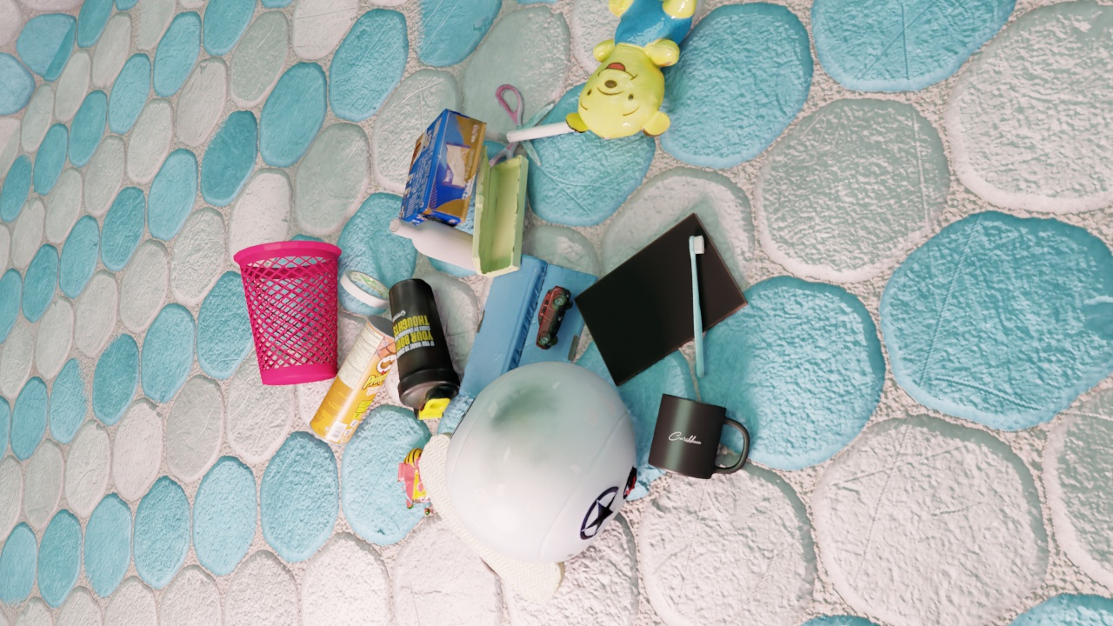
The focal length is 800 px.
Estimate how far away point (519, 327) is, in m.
1.138
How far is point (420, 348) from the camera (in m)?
1.202
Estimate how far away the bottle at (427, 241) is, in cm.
118.2
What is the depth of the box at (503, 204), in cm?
119.7
